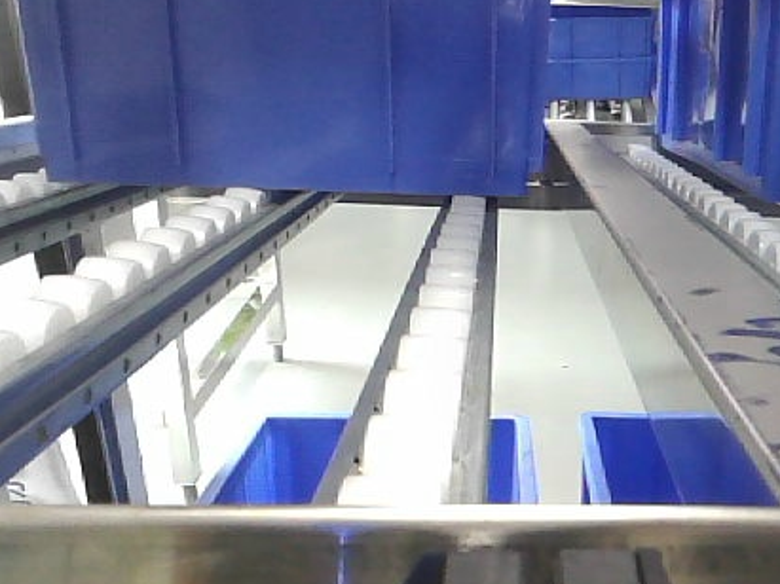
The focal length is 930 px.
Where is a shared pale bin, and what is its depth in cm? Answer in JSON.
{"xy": [361, 61], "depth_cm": 59.8}
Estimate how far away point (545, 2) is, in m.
0.59
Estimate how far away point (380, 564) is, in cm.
15.9
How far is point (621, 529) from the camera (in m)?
0.16
